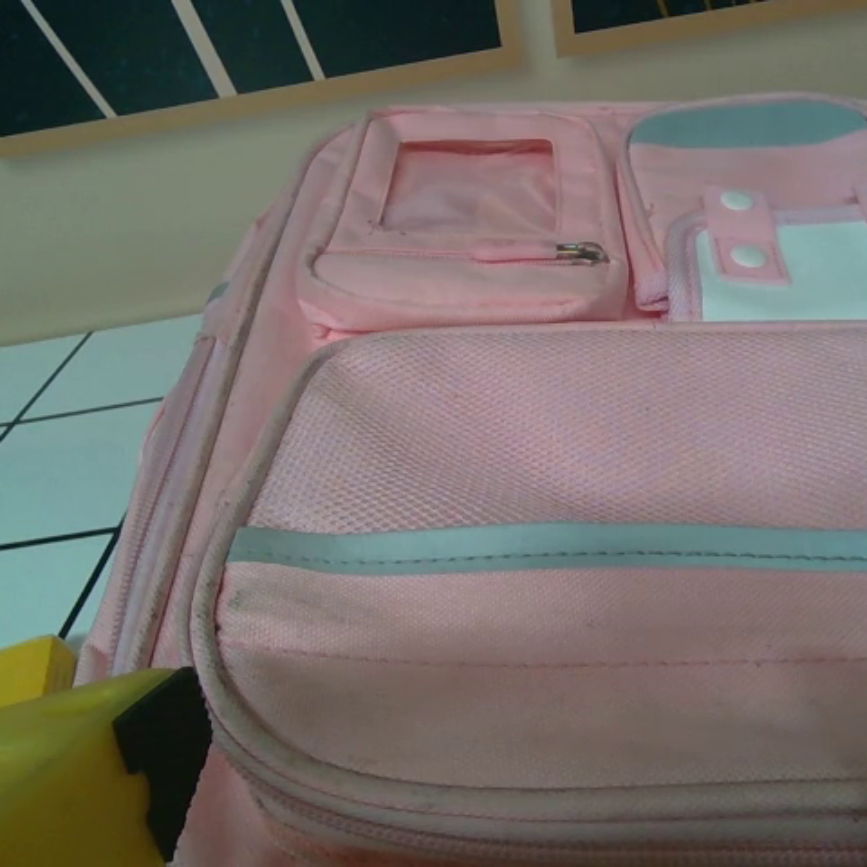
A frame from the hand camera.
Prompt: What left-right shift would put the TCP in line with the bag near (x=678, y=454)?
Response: Looks like 3.4 cm right.

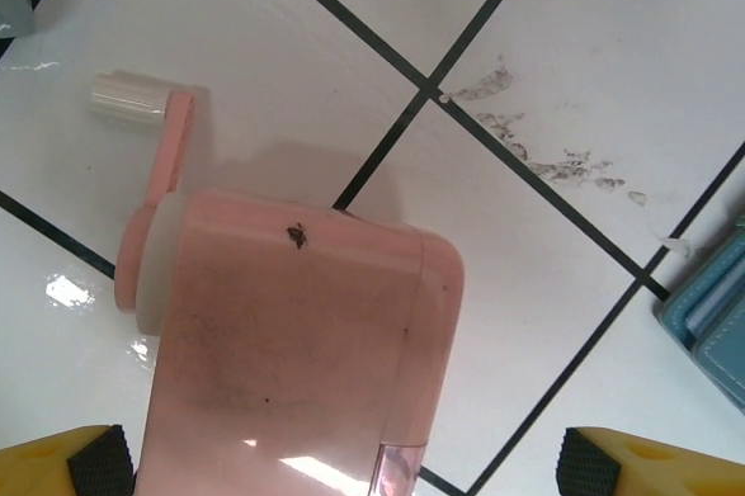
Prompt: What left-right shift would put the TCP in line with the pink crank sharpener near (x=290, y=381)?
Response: Looks like 1.0 cm left.

